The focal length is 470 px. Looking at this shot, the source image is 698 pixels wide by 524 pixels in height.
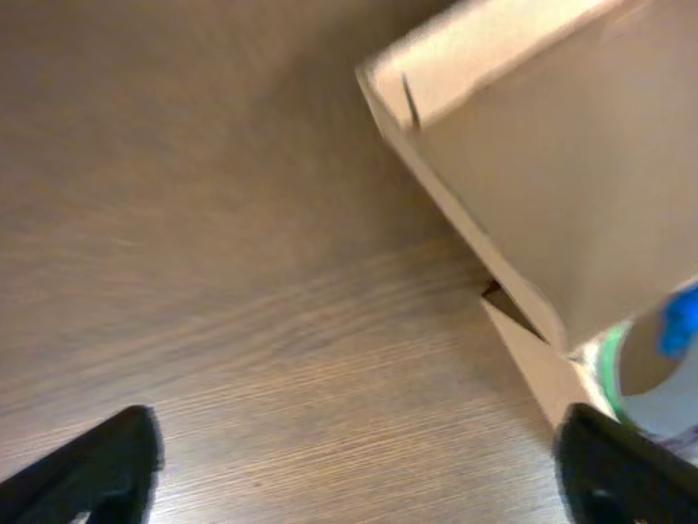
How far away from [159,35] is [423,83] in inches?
5.16

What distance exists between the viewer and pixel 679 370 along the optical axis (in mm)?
250

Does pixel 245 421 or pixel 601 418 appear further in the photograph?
pixel 245 421

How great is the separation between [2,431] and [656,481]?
1.014 feet

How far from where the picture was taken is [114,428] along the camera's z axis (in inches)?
3.24

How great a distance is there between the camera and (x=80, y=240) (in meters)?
0.246

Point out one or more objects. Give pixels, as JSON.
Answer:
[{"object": "box wall", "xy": [538, 357]}]

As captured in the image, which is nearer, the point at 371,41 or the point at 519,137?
the point at 519,137

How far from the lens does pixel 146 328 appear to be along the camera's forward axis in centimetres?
25.3

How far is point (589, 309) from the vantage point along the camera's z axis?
0.157 metres

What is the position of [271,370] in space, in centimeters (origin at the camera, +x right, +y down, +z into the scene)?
(-4.2, 5.9, 25.8)

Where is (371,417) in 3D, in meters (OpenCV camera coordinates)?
(0.013, 0.087, 0.264)

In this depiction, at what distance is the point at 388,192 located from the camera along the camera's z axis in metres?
0.245

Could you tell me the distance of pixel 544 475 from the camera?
272 mm

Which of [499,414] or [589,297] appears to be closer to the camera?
[589,297]

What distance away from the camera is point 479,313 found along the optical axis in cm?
25.6

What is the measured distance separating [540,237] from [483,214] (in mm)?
25

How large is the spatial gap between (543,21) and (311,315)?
0.604ft
